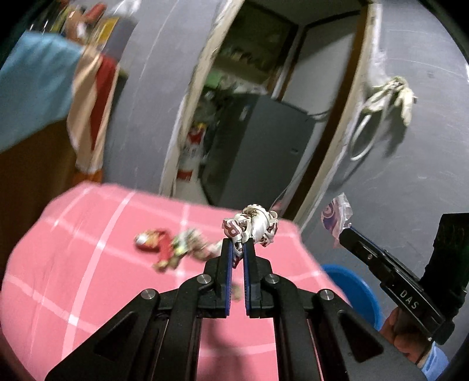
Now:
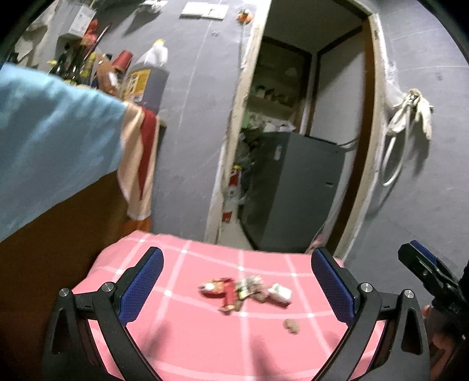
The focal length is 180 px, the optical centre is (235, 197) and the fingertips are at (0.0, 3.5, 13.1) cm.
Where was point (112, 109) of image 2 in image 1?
[65, 55]
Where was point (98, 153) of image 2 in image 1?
[46, 99]
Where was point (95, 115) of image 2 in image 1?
[46, 61]
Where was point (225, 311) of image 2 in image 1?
[159, 268]
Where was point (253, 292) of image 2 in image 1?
[192, 248]
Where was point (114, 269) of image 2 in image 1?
[53, 220]
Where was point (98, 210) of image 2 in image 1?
[44, 159]
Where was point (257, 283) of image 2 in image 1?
[196, 238]
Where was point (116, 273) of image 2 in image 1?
[54, 224]
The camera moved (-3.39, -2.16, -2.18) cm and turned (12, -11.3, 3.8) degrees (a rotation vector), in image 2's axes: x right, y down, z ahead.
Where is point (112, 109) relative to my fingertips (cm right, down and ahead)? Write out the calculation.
In image 1: (65, 55)
Lens distortion: too large to triangulate
Depth by eye ≈ 19.1 cm
Right of the camera ≈ -17.9 cm
Down from the camera ≈ -12.8 cm
Offset = (right, down, depth) - fingertips = (-17.9, -12.8, 19.1) - (0.0, 3.5, 13.1) = (-17.9, -16.3, 6.0) cm
Would closing now pinch that exact spot? no
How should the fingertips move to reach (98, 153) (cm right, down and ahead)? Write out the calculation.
In image 1: (46, 99)
Lens distortion: too large to triangulate
Depth by eye ≈ 19.0 cm
Right of the camera ≈ -19.0 cm
Down from the camera ≈ -6.2 cm
Offset = (right, down, depth) - fingertips = (-19.0, -6.2, 19.0) - (0.0, 3.5, 13.1) = (-19.0, -9.7, 5.9) cm
Would closing now pinch that exact spot? no
